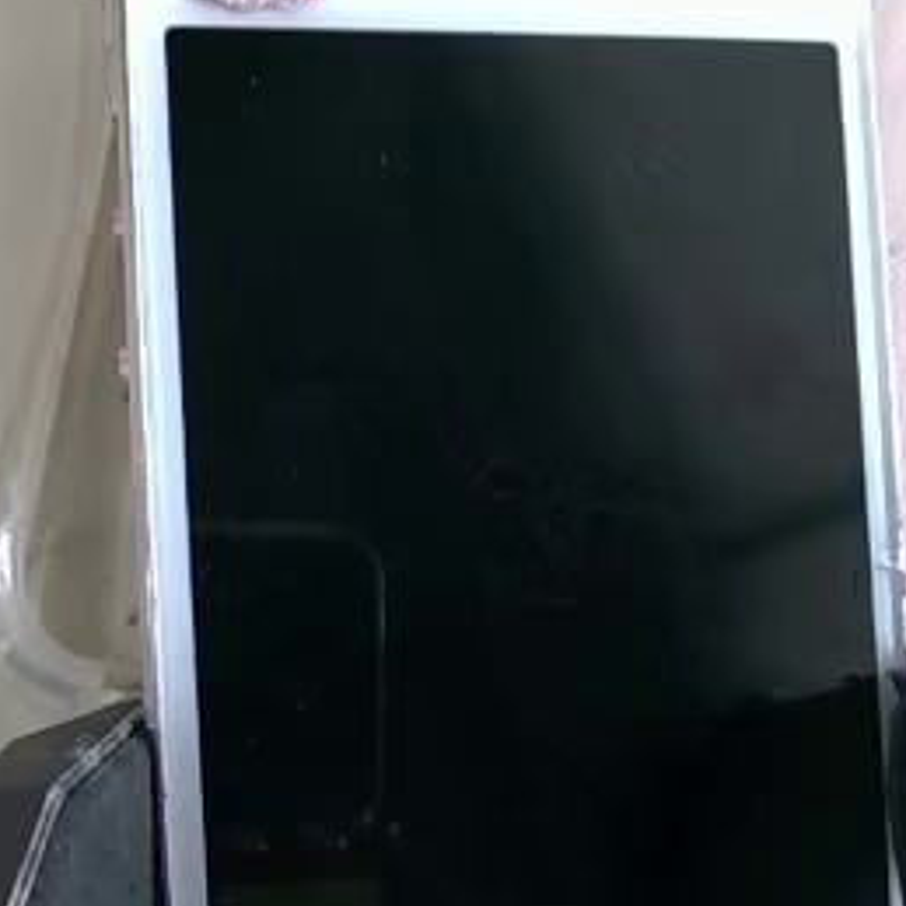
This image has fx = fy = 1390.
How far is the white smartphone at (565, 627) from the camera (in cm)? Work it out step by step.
Physical size ≈ 5.3 cm
Endpoints: (145, 651), (896, 609)
Apparent size = √((896 − 145)² + (651 − 609)²) = 752 px
Depth = focal length × physical size / apparent size = 1390 × 5.3 / 752 = 9.8 cm
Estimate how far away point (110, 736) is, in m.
0.09
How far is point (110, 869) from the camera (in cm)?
8.3
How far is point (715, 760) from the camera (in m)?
0.10
